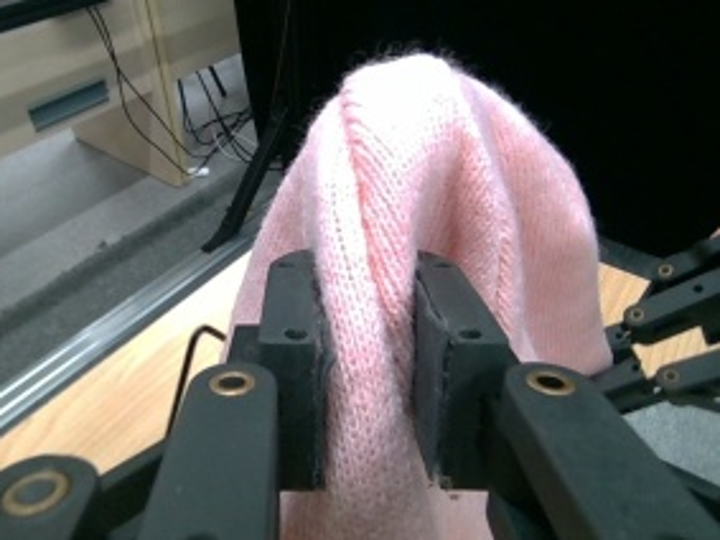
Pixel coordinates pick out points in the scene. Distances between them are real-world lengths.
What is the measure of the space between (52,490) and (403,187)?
7.0 centimetres

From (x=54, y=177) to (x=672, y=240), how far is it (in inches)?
68.71

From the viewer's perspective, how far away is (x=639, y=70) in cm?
112.5

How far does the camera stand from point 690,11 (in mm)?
1025

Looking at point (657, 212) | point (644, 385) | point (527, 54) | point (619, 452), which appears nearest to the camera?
point (619, 452)

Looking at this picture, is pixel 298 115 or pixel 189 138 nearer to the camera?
pixel 298 115

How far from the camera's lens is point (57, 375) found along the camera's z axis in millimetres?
1118

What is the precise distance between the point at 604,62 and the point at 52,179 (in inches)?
61.56

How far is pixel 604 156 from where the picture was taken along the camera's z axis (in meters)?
1.268

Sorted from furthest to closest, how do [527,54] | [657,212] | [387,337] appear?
1. [657,212]
2. [527,54]
3. [387,337]

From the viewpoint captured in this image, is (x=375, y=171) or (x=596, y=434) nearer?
(x=596, y=434)

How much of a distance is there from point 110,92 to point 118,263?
440mm

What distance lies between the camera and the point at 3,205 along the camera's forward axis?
155.9cm

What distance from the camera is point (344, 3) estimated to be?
1309mm

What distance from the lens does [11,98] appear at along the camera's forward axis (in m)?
1.150

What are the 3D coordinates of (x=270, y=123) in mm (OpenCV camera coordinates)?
(-239, -388, 1444)

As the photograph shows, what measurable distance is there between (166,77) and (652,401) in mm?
1522

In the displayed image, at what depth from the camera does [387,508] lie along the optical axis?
0.086 metres

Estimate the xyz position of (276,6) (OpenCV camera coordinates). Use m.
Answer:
(-0.201, -0.625, 1.285)

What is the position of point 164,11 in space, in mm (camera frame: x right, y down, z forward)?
(-510, -673, 1380)

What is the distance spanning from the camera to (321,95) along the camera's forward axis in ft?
4.774

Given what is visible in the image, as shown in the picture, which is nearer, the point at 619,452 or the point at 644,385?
the point at 619,452

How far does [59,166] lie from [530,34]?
4.769 ft
